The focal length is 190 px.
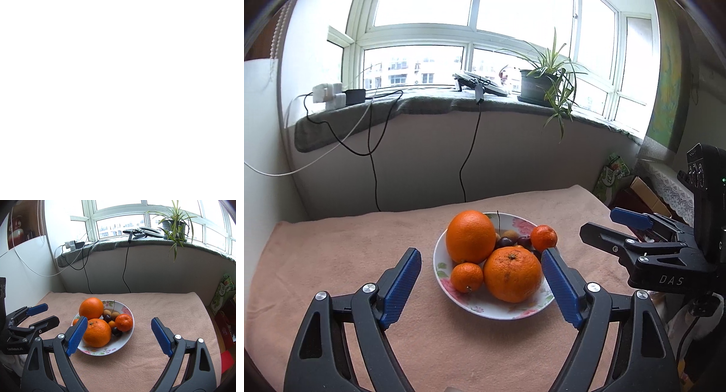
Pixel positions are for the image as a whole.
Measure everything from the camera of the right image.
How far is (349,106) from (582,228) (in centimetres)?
52.0

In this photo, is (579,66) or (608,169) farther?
(579,66)

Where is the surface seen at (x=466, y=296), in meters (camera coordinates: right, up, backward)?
(-0.017, -0.111, -0.195)

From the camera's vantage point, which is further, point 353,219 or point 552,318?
point 353,219

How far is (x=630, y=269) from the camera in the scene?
0.083m

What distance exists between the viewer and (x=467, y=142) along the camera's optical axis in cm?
44.6

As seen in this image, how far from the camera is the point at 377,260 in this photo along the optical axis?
0.772 feet

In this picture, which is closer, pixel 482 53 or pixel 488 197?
pixel 488 197

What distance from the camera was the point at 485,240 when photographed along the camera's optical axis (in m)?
0.217

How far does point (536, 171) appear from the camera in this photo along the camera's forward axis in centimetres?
59.0

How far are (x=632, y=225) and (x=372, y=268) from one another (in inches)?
13.74

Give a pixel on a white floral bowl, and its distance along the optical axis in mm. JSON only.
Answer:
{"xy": [494, 311], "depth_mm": 180}

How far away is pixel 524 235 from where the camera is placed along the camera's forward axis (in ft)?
0.953

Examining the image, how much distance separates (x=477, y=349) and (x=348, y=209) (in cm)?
46.6

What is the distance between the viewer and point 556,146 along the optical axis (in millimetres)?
565

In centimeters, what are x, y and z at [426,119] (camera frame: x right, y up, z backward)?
(-12.4, 18.5, -38.0)

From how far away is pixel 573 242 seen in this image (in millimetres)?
308

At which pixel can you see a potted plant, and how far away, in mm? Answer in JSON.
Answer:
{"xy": [540, 83], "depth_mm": 459}

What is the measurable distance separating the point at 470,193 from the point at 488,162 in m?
0.101
